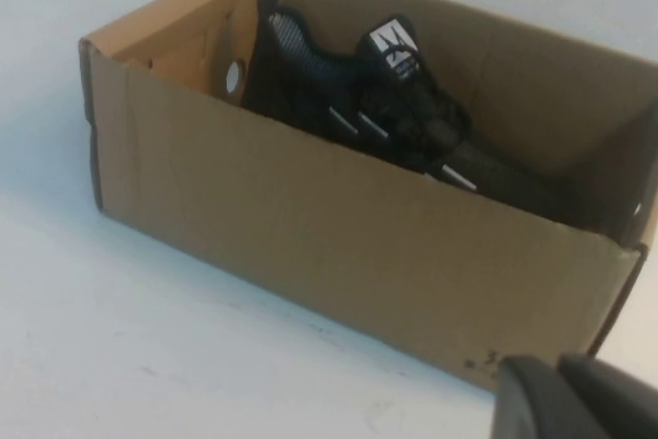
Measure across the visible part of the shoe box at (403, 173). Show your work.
Actual size: about 32.1 cm
Edge pixels: (83, 73), (649, 250)
Apparent size = sqrt((649 - 83)^2 + (250 - 73)^2) = 593 px
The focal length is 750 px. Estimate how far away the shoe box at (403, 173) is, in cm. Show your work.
Depth = focal length * actual size / apparent size = 750 * 32.1 / 593 = 40.6 cm
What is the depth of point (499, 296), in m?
0.38
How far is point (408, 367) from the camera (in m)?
0.44
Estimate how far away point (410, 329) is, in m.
0.43
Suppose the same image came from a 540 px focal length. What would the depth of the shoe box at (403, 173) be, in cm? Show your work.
Depth = focal length * actual size / apparent size = 540 * 32.1 / 593 = 29.2 cm
